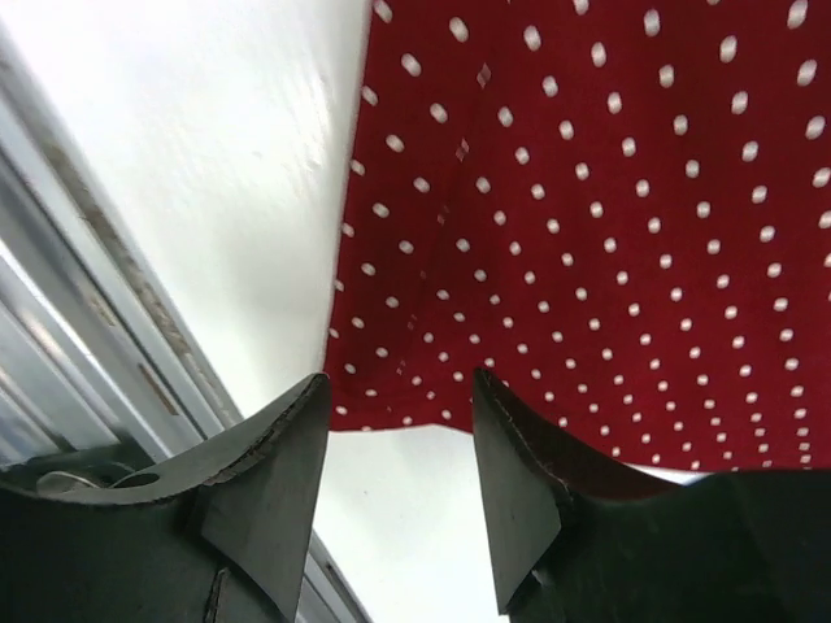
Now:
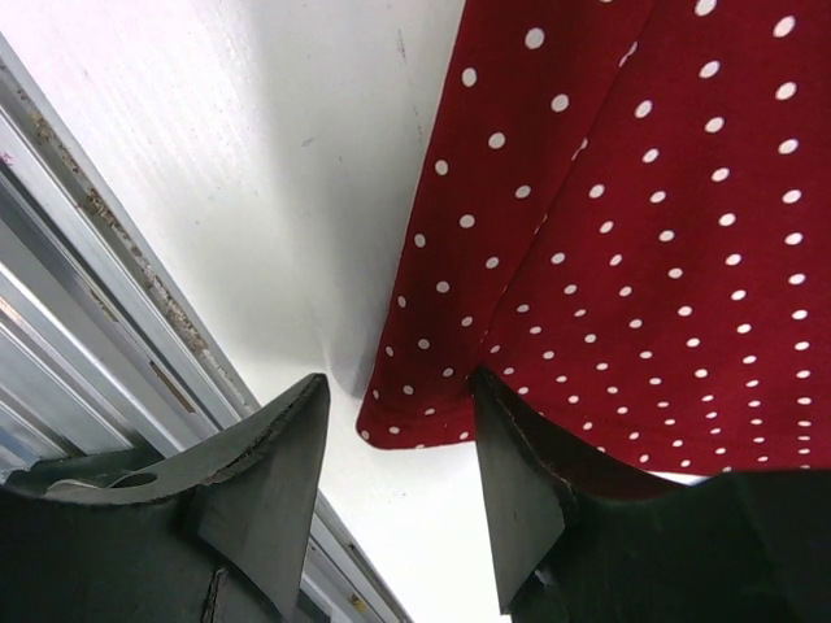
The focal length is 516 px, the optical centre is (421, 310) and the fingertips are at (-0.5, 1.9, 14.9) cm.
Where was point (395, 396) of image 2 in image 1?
[339, 375]
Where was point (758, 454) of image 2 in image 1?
[682, 441]
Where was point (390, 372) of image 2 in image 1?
[331, 354]
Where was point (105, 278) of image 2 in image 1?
[105, 284]
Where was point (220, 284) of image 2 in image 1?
[196, 286]
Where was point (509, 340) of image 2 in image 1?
[437, 326]
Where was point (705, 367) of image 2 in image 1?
[610, 348]
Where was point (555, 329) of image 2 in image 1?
[475, 314]
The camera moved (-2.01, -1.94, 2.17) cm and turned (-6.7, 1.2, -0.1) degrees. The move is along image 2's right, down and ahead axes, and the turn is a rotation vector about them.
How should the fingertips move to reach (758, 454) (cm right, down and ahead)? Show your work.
Same point in image 1: (682, 441)
Lens distortion: small
With the camera's turn undone = (682, 441) rotated by (6.7, -1.2, 0.1) degrees = (663, 378)
Shift in x = 663 − 758 = -95 px
Pixels from centre = 663 − 421 = 242 px
Depth = (focal length × move right − pixels from centre × move ahead) ÷ shift = (516 × (-2.01) − 242 × 2.17) ÷ (-95) = (-1037.16 − 525.14) ÷ (-95) = -1562.3 ÷ (-95) = 16.4 cm
Right of the camera ≈ 10.9 cm
Down from the camera ≈ 4.7 cm
Offset = (right, down, depth) − fingertips = (10.9, 4.7, 16.4) − (-0.5, 1.9, 14.9) = (11.4, 2.8, 1.5) cm
Between the fingers? no
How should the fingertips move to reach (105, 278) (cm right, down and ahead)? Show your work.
Same point in image 1: (105, 284)
Lens distortion: small
With the camera's turn undone = (105, 284) rotated by (6.7, -1.2, 0.1) degrees = (86, 222)
Shift in y = 222 − 278 = -56 px
Pixels from centre = 222 − 310 = -88 px
Depth = (focal length × move down − pixels from centre × move ahead) ÷ shift = (516 × (-1.94) − (-88) × 2.17) ÷ (-56) = (-1001.04 − (-190.96)) ÷ (-56) = -810.08 ÷ (-56) = 14.5 cm
Right of the camera = (x − centre x) × depth ÷ focal length = (105 − 421) × 14.5 ÷ 516 = -8.9 cm
Down from the camera = (y − centre y) × depth ÷ focal length = (278 − 310) × 14.5 ÷ 516 = -0.9 cm
Offset = (right, down, depth) − fingertips = (-8.9, -0.9, 14.5) − (-0.5, 1.9, 14.9) = (-8.4, -2.8, -0.4) cm
Between the fingers? no
